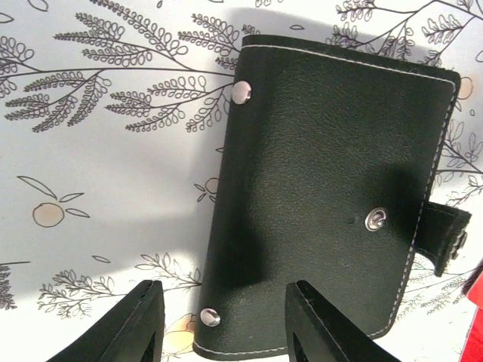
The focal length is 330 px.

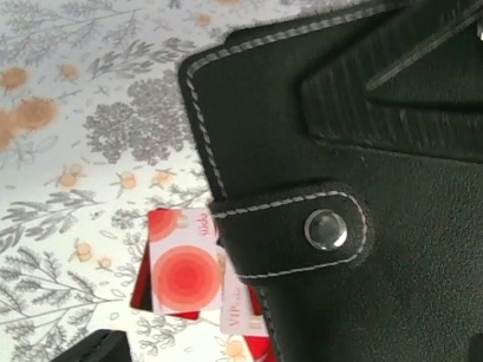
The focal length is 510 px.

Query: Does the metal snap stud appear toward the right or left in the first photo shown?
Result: right
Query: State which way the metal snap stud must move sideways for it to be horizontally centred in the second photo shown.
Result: left
